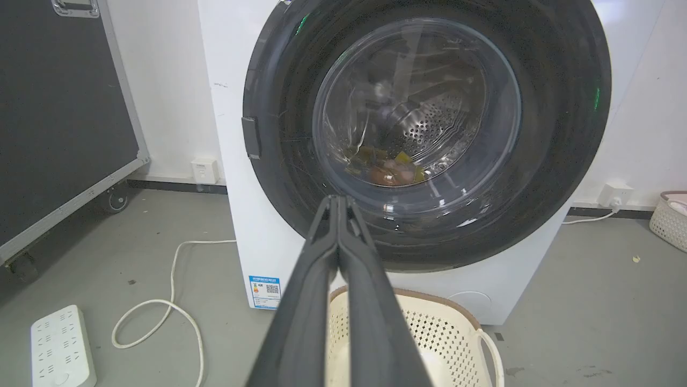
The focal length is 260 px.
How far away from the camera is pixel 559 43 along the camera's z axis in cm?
30.2

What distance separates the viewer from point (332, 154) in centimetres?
45.0

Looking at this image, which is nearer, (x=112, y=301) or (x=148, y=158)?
(x=112, y=301)

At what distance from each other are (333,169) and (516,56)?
305mm

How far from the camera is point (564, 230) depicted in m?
0.976

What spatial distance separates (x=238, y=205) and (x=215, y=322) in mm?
347

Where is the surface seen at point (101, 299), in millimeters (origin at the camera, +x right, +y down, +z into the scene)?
(-634, 292, 665)

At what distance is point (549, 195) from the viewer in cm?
38.0

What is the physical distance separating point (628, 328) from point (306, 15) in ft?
3.361

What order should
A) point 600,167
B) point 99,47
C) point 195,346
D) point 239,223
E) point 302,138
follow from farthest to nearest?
point 600,167 → point 99,47 → point 195,346 → point 239,223 → point 302,138

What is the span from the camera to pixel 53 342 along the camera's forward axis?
52.8 cm

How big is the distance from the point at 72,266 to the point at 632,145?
6.377 ft

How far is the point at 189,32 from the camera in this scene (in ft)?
2.750

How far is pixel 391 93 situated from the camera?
1.337 feet

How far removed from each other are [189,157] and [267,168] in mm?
838

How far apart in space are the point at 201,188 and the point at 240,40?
94.0cm

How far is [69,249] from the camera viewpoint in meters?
0.816

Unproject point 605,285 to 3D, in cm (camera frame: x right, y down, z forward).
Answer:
(79.7, 29.4, 75.5)

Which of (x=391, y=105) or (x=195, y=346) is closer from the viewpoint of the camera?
(x=391, y=105)

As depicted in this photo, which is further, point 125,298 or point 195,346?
point 125,298

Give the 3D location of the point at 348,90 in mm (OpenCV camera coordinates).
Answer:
(10, -148, 399)

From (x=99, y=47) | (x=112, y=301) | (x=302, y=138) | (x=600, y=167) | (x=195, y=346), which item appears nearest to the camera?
(x=302, y=138)

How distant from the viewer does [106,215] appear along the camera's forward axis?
3.224 feet
